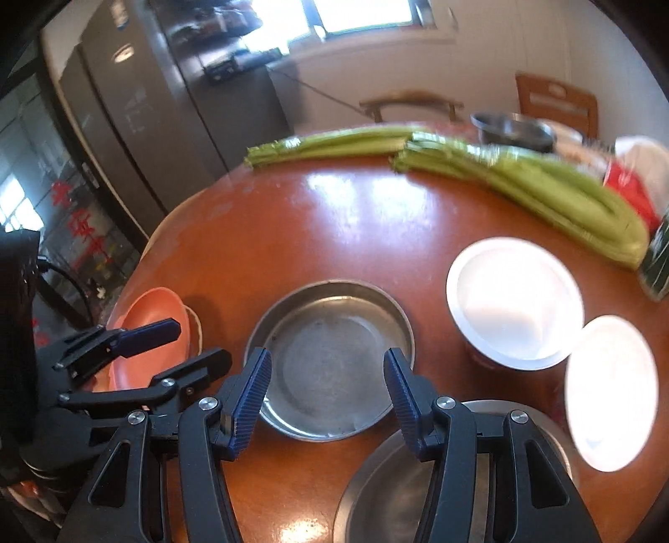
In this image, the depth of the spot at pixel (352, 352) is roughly 206 mm.
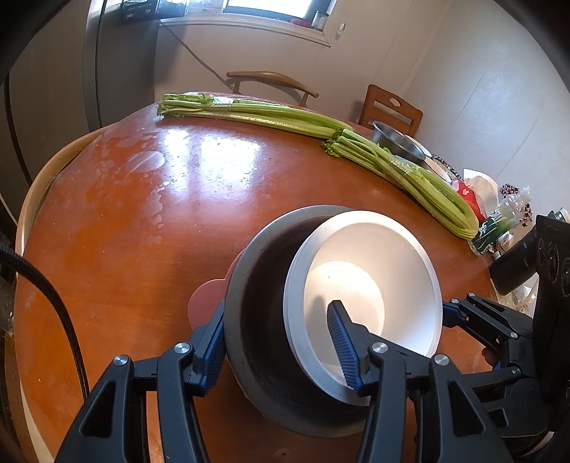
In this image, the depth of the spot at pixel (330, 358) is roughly 128 mm.
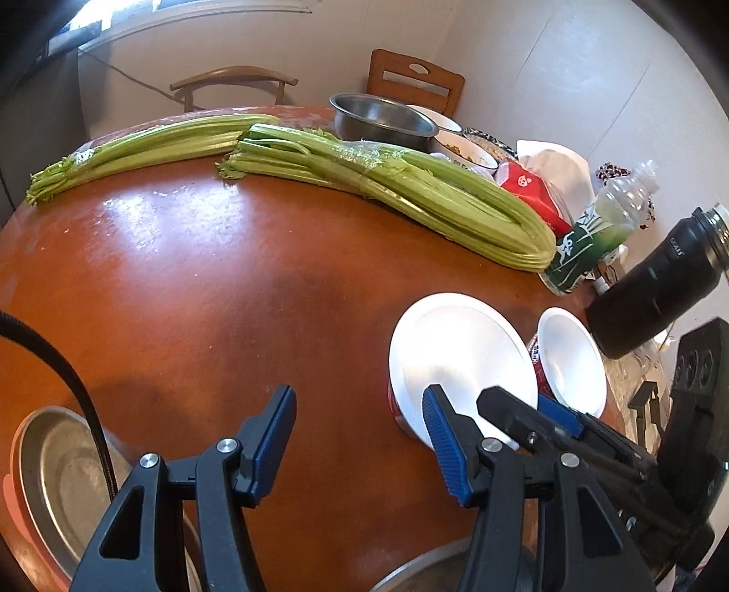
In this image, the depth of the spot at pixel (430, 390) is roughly 111 mm.
